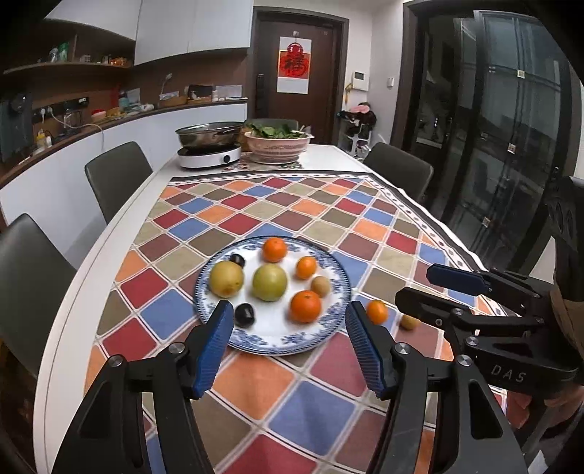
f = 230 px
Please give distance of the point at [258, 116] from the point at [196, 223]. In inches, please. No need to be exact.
Roughly 81 inches
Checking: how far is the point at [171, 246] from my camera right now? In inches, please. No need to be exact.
Roughly 15 inches
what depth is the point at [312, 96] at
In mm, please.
Roughly 1985 millimetres
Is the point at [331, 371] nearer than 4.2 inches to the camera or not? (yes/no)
No
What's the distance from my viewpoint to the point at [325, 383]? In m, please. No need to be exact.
Roughly 0.21 metres
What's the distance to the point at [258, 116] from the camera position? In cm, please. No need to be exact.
Roughly 202 centimetres
